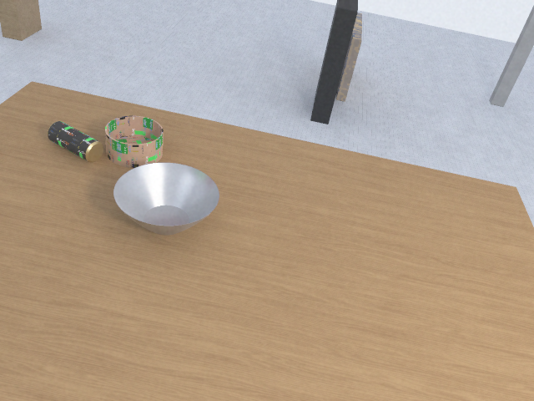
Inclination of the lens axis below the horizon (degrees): 37
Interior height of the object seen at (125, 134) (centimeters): 6
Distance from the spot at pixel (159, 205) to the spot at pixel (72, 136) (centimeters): 28
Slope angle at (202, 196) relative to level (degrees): 52
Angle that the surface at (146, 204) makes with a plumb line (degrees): 42
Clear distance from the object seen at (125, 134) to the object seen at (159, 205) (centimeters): 10
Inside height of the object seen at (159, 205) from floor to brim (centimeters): 7
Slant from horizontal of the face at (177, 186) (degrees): 51
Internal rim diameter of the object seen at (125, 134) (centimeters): 13
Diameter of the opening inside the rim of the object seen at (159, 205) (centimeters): 20
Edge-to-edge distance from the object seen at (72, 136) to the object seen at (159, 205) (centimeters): 16
